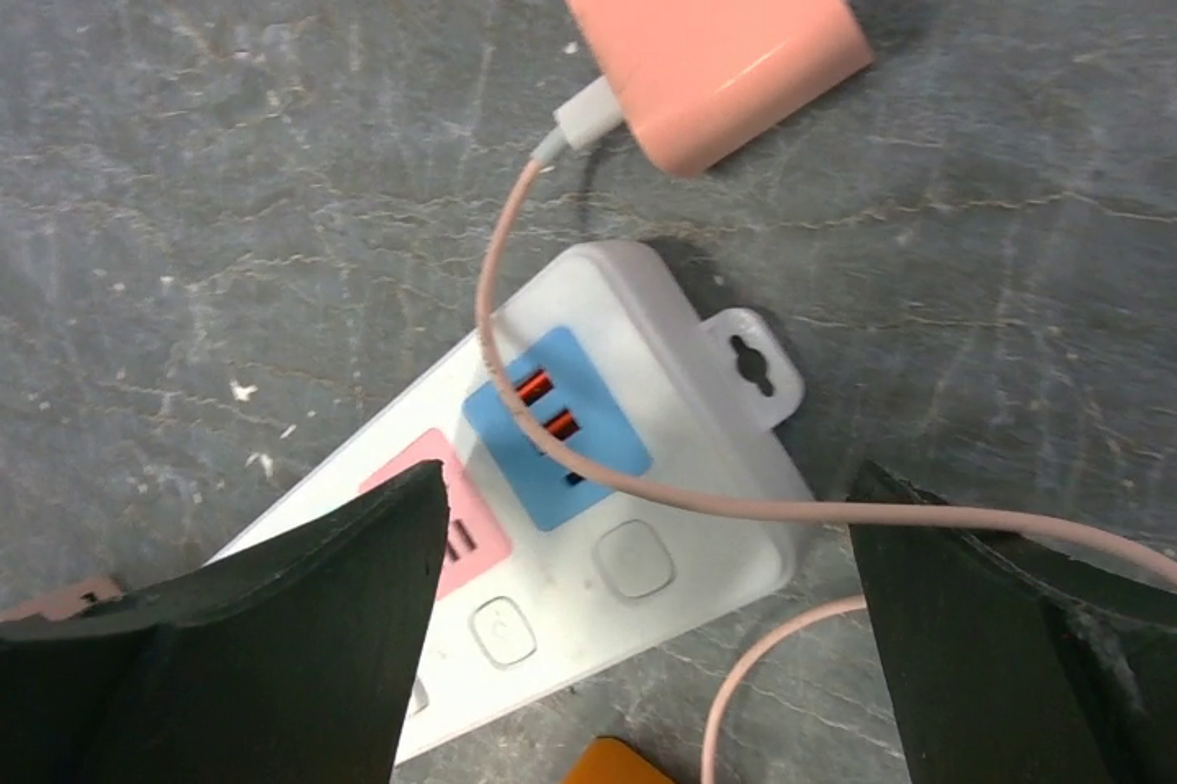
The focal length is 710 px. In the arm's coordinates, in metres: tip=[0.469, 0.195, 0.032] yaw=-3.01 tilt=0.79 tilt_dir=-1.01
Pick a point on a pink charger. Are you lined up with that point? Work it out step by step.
Pink charger: at (713, 64)
Where the gripper would land, going straight down: (647, 473)
Offset right in the picture ≈ 0.015 m
Offset up in the picture ≈ 0.078 m
Picture right, in the arm's axes = (cos(yaw), sin(yaw)) = (cos(-3.01), sin(-3.01)) = (-0.991, -0.131)
Picture up, in the arm's axes = (-sin(yaw), cos(yaw)) = (0.131, -0.991)
Move = offset right × picture right + offset up × picture up = 0.015 × (-0.991, -0.131) + 0.078 × (0.131, -0.991) = (-0.005, -0.079) m
Goal = tip + move = (0.469, 0.195) + (-0.005, -0.079) = (0.464, 0.116) m
Distance to move = √((-0.005)² + (-0.079)²) = 0.079 m
Lined up (within 0.02 m)? 0.079 ≥ 0.02, so no
